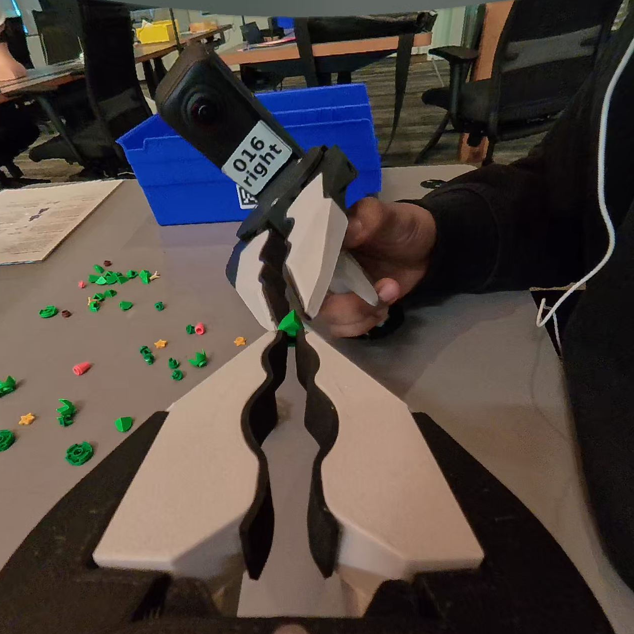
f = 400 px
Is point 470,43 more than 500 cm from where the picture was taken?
No
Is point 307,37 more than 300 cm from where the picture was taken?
No
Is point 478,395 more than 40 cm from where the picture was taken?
No
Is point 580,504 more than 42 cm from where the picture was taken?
No
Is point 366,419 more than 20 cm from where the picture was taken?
No
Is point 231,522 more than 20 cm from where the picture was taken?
No
